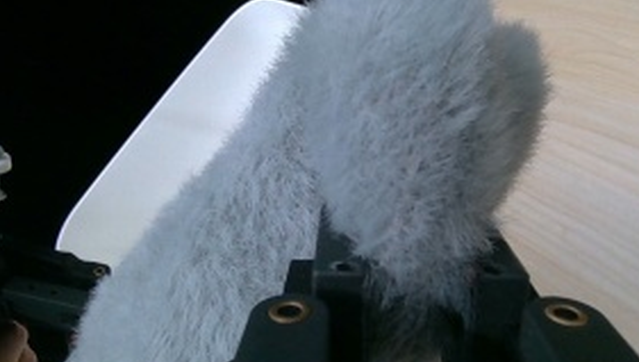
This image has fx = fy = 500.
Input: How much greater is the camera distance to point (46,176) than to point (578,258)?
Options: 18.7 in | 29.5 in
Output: 29.5 in
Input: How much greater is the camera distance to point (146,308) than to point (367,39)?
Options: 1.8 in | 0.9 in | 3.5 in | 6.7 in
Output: 0.9 in
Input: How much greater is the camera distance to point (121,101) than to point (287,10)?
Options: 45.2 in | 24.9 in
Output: 24.9 in
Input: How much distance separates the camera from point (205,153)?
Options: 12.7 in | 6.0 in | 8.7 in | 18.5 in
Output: 18.5 in
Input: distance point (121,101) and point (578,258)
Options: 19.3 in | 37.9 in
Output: 37.9 in
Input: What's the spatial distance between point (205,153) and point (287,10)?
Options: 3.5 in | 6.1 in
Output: 6.1 in
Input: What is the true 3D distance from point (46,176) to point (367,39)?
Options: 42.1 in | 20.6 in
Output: 42.1 in
